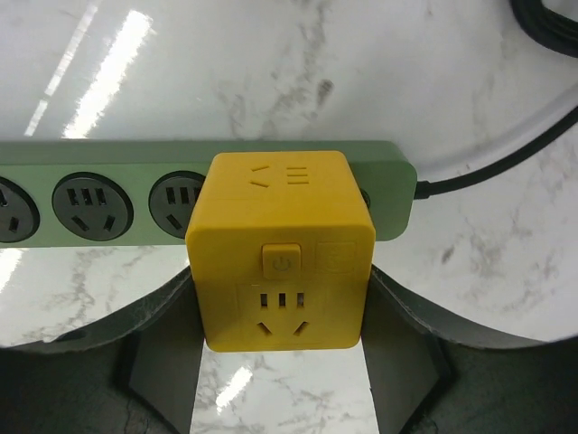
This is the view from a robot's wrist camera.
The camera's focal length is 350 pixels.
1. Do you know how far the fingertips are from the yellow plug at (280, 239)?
42 mm
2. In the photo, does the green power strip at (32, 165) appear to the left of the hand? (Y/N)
Y
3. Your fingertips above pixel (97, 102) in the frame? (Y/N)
N
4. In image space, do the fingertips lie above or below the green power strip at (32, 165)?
below
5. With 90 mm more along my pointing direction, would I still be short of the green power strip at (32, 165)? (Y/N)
N
